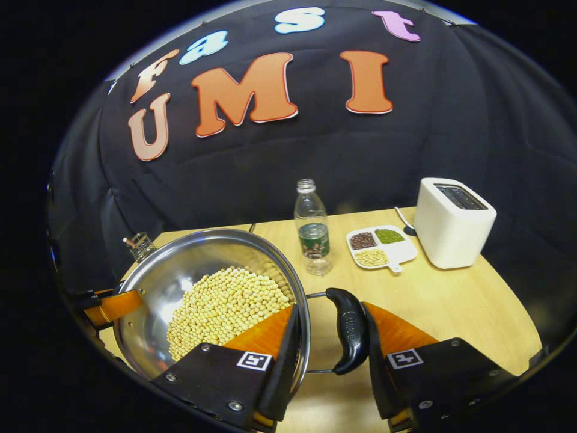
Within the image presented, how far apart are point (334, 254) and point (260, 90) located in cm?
59.3

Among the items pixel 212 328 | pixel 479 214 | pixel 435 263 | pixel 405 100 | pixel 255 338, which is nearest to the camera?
pixel 255 338

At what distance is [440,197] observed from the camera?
0.961 feet

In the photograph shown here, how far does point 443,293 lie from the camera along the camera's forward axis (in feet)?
0.823

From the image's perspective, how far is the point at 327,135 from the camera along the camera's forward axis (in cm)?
55.9

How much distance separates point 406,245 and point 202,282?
0.423 meters

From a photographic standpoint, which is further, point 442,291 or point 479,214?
point 442,291

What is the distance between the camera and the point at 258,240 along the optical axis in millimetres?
207

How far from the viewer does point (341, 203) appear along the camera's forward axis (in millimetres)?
681

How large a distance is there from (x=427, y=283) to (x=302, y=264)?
0.283 meters

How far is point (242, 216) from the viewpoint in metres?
0.737

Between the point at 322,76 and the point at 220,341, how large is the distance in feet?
2.403

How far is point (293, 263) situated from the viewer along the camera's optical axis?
448 mm

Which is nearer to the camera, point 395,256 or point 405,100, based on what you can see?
point 395,256

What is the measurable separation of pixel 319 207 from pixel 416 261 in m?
0.264

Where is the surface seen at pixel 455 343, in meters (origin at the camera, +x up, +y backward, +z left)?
(-0.068, -0.043, -0.072)

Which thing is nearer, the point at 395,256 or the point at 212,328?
the point at 212,328

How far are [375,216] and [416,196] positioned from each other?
0.260 meters

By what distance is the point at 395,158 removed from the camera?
57.1cm

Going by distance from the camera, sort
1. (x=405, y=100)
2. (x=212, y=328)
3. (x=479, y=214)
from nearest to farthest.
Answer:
(x=212, y=328) → (x=479, y=214) → (x=405, y=100)

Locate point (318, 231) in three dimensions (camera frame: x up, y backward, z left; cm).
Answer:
(-3.0, -34.3, -5.4)

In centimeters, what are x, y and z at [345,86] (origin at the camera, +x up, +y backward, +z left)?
(47.4, -46.0, -15.3)

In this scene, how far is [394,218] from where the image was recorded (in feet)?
1.709
